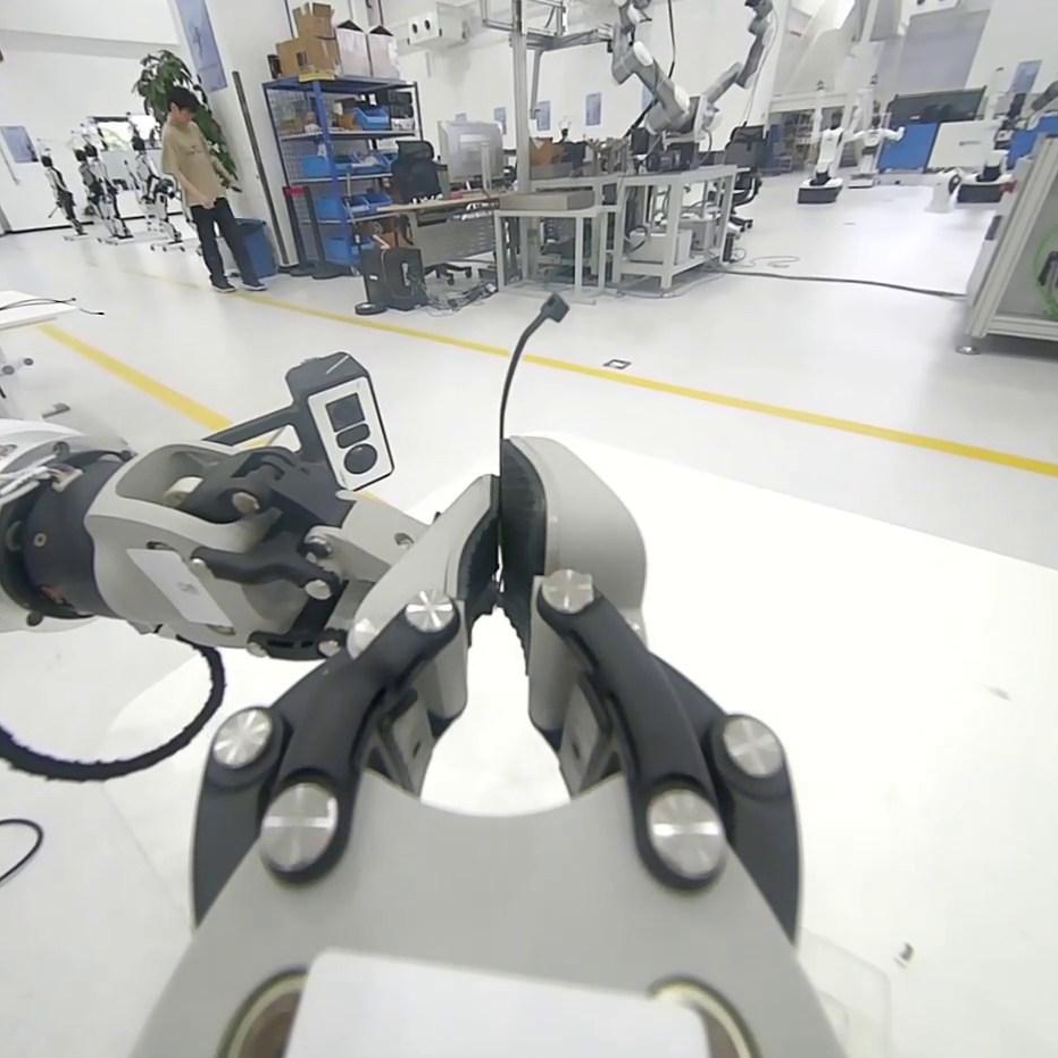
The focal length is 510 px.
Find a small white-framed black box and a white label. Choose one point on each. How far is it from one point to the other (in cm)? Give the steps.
Small white-framed black box: pixel (342, 421), depth ~ 24.9 cm
White label: pixel (477, 1034), depth ~ 4.3 cm
Offset across the image ~ 10.4 cm
Depth offset = 24.9 - 4.3 = 20.6 cm
Distance = sqrt(offset across the image**2 + depth offset**2) = sqrt(10.4**2 + 20.6**2) = 23.1 cm
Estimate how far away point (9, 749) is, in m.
0.143
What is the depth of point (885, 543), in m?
0.489
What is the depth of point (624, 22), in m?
3.210
